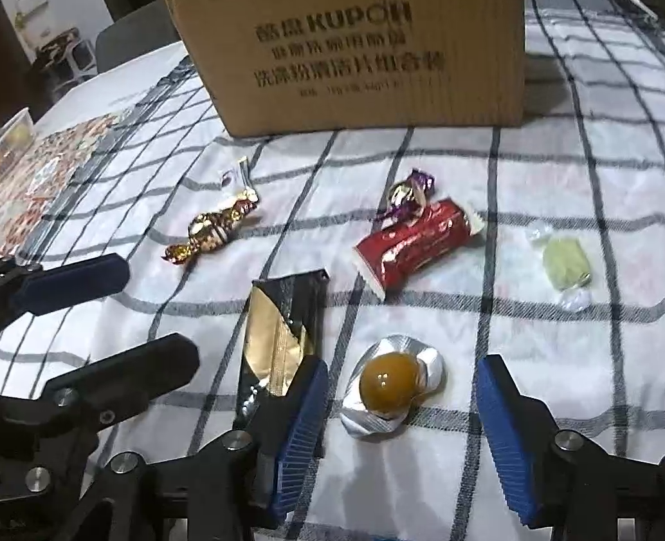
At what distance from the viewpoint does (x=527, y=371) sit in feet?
0.47

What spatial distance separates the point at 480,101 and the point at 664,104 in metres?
0.16

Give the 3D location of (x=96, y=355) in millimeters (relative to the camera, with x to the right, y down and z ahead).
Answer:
(-157, 55, 223)

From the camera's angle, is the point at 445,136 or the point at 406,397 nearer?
the point at 406,397

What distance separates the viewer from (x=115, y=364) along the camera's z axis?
10.3 cm

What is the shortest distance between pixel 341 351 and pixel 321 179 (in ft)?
0.40

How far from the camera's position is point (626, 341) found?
132 mm

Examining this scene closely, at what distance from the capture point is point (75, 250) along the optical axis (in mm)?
311

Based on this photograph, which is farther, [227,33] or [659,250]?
[227,33]

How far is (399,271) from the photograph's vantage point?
7.12 inches

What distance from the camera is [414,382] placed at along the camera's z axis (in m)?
0.14

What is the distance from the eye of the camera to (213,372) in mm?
190

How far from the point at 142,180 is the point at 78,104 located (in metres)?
0.67

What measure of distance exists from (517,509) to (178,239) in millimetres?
254

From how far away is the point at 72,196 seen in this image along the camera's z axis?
0.39m

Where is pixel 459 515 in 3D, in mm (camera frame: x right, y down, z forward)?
(42, 90, 119)

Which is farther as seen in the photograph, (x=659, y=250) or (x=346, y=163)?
(x=346, y=163)

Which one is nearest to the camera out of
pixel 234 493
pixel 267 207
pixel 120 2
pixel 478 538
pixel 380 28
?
pixel 234 493

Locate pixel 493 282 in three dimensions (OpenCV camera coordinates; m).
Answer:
(0.074, 0.006, 0.172)

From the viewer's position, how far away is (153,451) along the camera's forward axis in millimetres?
172

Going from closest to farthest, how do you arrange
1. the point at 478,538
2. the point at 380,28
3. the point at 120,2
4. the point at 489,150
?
the point at 478,538 → the point at 380,28 → the point at 489,150 → the point at 120,2

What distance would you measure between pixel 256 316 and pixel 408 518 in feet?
0.37

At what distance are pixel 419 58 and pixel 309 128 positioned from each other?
0.11m
